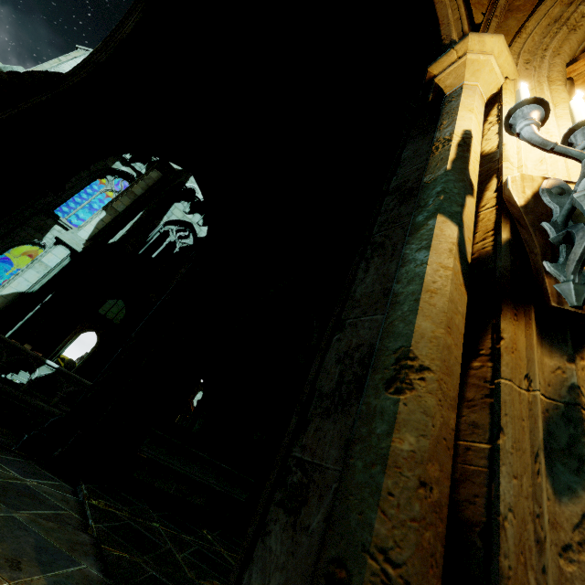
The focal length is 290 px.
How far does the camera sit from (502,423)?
25.3 inches

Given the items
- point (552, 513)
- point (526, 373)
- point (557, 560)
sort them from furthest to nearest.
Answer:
point (526, 373) → point (552, 513) → point (557, 560)

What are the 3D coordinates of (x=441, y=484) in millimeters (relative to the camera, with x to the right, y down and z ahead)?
(310, 400, 607)

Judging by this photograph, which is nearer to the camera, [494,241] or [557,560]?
[557,560]

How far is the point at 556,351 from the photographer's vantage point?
30.4 inches

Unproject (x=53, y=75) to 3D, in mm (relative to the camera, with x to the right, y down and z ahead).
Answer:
(-3226, -2930, 3947)

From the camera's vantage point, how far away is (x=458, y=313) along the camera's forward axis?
33.2 inches

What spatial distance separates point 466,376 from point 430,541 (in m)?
0.41

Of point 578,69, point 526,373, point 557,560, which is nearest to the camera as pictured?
point 557,560

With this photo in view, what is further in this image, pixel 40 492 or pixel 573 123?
pixel 40 492

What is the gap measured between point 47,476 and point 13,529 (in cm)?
172

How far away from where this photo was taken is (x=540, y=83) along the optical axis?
1764mm

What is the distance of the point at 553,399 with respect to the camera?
2.31ft

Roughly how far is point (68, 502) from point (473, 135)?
150 inches

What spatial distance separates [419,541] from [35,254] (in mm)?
29311

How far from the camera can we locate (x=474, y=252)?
1066 millimetres

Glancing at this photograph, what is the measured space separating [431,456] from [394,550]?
183 millimetres

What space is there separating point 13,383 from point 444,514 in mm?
14855

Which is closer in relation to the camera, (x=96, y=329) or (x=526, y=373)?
(x=526, y=373)

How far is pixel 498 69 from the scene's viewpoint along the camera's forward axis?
171cm

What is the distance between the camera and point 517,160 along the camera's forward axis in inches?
50.0

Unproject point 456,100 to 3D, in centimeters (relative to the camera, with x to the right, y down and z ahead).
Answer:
(91, -107, 162)

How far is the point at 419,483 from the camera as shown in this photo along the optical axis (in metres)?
0.57
